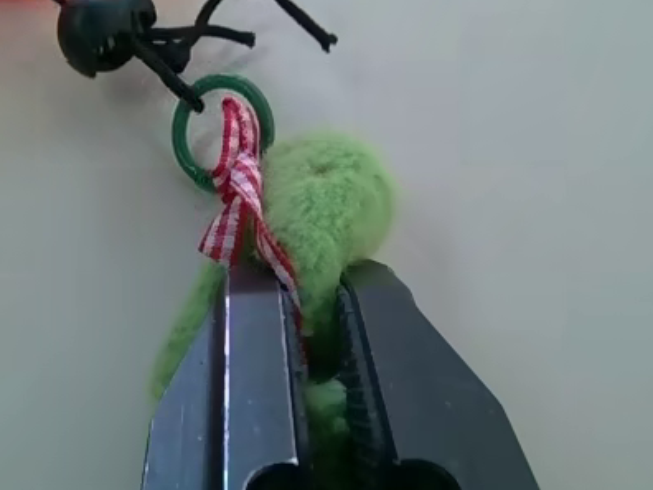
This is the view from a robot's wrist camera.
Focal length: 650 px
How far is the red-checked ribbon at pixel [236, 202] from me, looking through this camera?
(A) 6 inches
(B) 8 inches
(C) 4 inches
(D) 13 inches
(C)

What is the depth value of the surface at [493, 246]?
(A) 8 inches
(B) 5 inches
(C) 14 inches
(B)

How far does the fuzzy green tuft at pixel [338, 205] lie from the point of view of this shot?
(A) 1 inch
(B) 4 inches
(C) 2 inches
(B)

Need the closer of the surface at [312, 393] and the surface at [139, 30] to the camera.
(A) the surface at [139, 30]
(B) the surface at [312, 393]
(B)

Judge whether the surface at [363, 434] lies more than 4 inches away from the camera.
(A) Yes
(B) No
(B)

